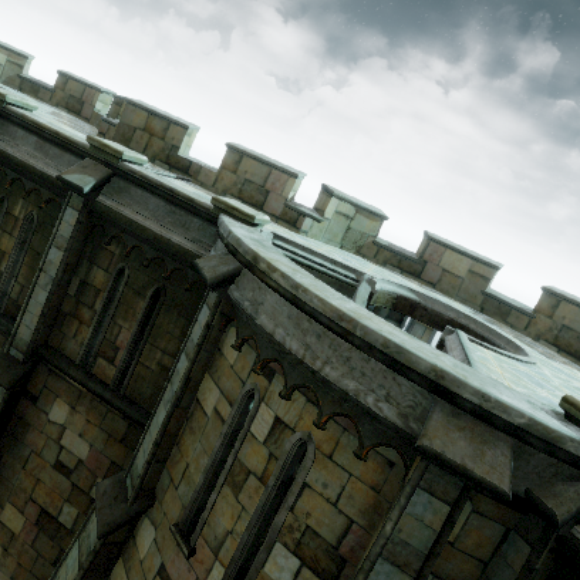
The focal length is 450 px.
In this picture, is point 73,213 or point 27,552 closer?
point 73,213

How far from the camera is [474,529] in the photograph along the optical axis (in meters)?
5.41

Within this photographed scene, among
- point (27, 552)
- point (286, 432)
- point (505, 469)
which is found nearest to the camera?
point (505, 469)

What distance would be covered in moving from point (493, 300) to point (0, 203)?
13.2 m

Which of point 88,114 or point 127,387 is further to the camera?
point 88,114

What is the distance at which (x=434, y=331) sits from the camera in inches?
555

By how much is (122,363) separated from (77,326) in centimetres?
139

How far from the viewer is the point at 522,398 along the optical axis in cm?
519

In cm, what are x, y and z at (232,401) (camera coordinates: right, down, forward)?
(-84, 156, 682)

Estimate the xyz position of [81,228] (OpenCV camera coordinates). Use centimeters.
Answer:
(-443, -134, 946)

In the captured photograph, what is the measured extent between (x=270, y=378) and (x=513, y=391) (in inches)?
116

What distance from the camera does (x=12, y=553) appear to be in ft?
34.9

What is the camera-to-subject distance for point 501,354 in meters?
8.13

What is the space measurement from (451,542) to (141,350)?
6.62 m

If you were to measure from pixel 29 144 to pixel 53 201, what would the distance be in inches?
56.6

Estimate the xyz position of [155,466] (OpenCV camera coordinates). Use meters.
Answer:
(-2.18, 2.80, 7.76)

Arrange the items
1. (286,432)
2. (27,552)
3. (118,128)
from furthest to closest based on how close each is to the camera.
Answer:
(118,128) > (27,552) > (286,432)

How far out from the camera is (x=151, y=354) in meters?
9.67

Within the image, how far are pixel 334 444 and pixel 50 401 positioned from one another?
7425 mm

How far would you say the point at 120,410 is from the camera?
9850mm

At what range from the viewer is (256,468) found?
6.38m

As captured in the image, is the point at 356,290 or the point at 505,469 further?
the point at 356,290

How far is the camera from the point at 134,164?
31.3 feet
